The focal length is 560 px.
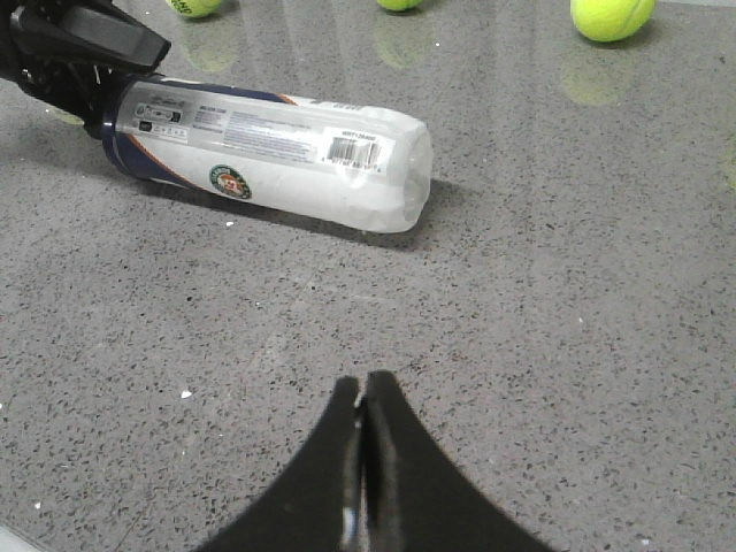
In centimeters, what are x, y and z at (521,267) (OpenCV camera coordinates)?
(9.2, 0.3, 33.3)

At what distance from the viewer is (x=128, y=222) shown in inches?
15.63

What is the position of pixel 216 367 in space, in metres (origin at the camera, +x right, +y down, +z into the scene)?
(-0.079, 0.056, 0.303)

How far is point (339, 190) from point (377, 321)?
0.076 m

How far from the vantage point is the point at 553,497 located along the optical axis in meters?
0.240

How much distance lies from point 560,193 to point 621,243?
0.055 m

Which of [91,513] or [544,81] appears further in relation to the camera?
[544,81]

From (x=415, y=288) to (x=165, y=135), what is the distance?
186 mm

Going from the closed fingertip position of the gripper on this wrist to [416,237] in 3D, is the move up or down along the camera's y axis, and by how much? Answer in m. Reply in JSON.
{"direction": "up", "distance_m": 0.048}

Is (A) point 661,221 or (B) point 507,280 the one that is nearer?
(B) point 507,280

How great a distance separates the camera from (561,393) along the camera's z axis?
0.895ft

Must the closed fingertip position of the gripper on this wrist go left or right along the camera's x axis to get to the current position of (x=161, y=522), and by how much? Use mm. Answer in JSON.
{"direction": "left", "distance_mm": 91}

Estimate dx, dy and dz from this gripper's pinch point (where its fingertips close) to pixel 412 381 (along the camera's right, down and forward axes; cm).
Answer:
(2.1, 2.8, 16.9)

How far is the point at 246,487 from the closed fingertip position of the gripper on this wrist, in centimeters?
16.4

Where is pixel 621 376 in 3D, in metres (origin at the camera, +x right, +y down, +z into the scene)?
(0.124, 0.055, 0.276)

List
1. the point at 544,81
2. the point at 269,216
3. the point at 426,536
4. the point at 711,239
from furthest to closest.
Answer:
the point at 544,81
the point at 269,216
the point at 711,239
the point at 426,536

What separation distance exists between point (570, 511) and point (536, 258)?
5.79 inches

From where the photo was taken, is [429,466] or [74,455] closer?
[429,466]

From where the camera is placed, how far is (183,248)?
1.221 feet

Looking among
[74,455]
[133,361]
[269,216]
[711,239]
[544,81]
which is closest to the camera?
[74,455]

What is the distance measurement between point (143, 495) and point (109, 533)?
1.9cm

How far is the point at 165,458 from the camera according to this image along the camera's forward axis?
26.9 cm

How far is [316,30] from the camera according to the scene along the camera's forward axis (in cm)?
59.3

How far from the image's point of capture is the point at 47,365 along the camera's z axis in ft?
1.034

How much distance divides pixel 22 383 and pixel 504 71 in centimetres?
42.7

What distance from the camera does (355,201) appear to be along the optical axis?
0.317 meters

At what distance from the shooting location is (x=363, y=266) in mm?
345
